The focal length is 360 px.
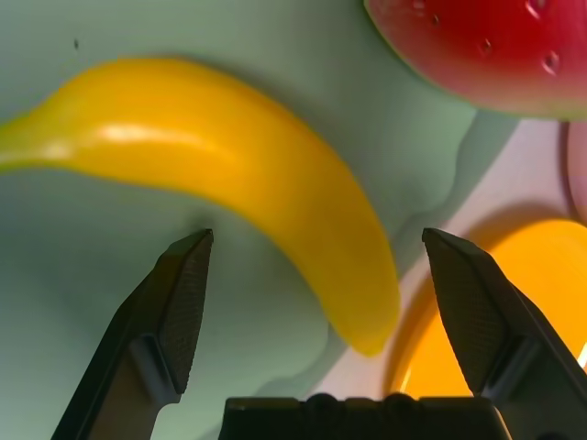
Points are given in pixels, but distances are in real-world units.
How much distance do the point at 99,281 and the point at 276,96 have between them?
92 millimetres

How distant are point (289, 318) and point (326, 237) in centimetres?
4.6

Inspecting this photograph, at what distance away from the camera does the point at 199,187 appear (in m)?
0.117

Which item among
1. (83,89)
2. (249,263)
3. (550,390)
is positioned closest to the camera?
(550,390)

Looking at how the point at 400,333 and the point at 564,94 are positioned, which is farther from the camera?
the point at 400,333

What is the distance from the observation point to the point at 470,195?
0.179 meters

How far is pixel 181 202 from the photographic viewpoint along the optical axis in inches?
5.10

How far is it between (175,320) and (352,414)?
49 millimetres

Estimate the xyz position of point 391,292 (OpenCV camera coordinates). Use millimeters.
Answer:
(43, 30, 150)

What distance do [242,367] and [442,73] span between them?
147 mm

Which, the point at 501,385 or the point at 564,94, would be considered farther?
the point at 564,94

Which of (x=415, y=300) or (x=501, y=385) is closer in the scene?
(x=501, y=385)

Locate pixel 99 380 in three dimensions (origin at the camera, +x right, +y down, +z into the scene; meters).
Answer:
(-0.036, 0.031, 0.068)

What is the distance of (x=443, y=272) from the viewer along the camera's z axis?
0.112 metres

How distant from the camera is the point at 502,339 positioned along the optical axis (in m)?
0.079

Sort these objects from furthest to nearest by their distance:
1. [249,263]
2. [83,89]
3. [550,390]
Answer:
1. [249,263]
2. [83,89]
3. [550,390]

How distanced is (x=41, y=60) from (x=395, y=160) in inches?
5.24

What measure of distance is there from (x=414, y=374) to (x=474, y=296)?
107mm

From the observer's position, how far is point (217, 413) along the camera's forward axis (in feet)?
0.505

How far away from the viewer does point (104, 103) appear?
0.102 meters

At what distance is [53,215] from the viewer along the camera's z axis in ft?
0.381

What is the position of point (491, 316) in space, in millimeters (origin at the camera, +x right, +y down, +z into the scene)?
(48, 23, 85)

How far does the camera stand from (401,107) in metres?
0.154
